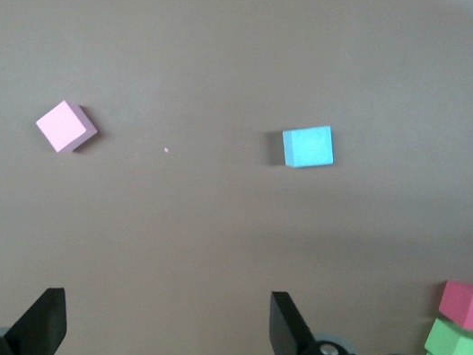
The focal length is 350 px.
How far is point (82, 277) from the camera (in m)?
0.647
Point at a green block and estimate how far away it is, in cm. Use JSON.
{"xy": [450, 344], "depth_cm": 59.2}
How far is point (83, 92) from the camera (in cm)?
61.3
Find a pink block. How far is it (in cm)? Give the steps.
Location: (66, 128)
Endpoints: (48, 140), (84, 113)
Size in pixels = √((84 - 48)² + (140 - 113)²) = 45 px
Physical size ≈ 7.4 cm
Distance from the camera = focal length · physical size / size in pixels = 350 · 7.4 / 45 = 57.6 cm
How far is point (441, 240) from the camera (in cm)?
61.9
